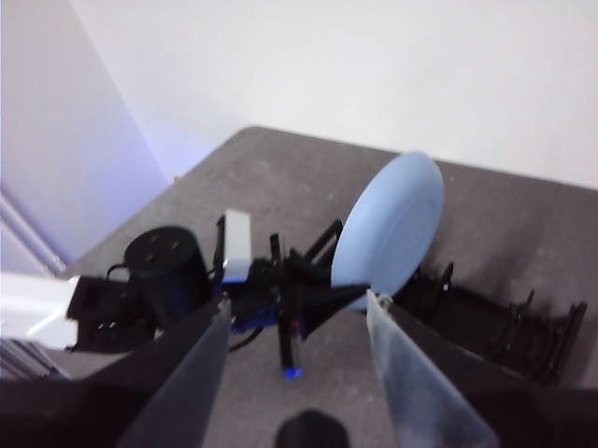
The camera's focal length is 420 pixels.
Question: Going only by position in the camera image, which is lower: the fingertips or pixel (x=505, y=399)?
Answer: Pixel (x=505, y=399)

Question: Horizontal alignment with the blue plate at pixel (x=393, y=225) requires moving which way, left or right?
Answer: Right

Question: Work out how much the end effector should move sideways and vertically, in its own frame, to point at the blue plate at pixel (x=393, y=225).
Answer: Right: 9.0 cm / down: 8.5 cm

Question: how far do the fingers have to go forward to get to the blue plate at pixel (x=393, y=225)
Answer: 28.3 cm

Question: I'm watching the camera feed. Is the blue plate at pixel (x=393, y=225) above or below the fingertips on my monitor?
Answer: Above

